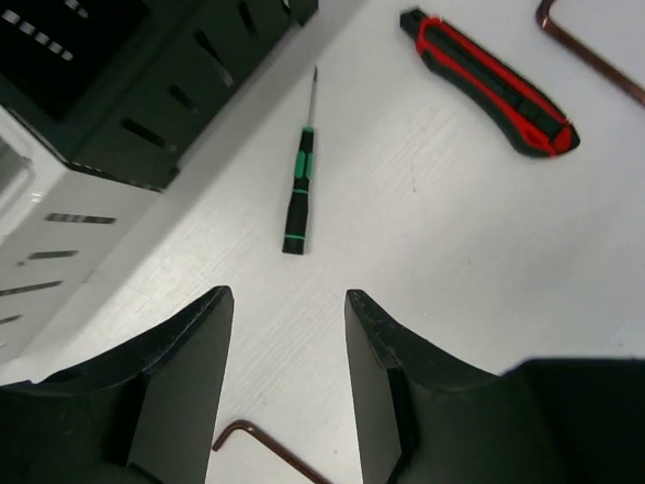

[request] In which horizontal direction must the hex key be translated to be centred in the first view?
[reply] left
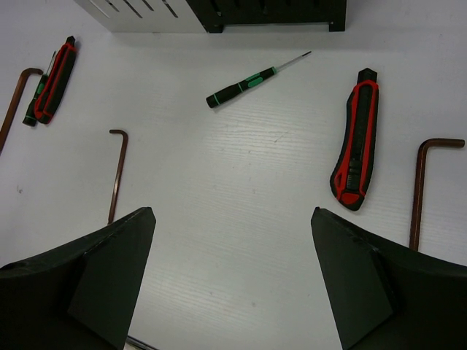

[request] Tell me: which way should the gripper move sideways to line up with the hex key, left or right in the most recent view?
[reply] right
